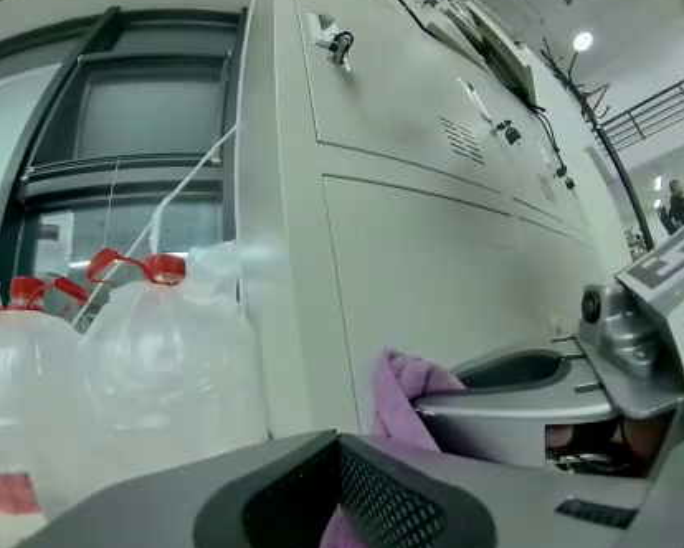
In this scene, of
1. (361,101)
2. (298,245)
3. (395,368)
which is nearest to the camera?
(395,368)

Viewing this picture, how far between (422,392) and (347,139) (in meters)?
0.20

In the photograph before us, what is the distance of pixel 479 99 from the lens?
0.39 metres

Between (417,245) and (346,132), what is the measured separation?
0.368ft

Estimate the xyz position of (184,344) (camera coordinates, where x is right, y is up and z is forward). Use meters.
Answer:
(-0.166, -0.070, 0.228)

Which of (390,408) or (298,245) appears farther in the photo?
(298,245)

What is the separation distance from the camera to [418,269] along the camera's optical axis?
0.19 meters

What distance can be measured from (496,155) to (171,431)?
54.0 cm

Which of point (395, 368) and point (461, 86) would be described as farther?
point (461, 86)

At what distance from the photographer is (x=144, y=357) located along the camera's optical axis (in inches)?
7.99

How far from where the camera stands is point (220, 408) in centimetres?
21.6

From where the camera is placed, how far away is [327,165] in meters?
0.18

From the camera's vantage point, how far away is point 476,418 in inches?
3.74

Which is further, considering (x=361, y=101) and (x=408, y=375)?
(x=361, y=101)

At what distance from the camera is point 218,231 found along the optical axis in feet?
2.81

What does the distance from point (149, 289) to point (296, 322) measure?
228 mm

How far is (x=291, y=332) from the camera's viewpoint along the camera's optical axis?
14.5 cm

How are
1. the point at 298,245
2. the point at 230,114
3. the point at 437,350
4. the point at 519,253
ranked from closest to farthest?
the point at 298,245, the point at 437,350, the point at 519,253, the point at 230,114

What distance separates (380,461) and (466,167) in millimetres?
313

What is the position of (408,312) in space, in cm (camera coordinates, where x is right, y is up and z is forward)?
(4.8, -2.7, 17.4)

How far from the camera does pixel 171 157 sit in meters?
0.80

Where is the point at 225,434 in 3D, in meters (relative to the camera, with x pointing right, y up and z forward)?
(-0.120, -0.161, 0.207)

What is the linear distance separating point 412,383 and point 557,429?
2.92 inches
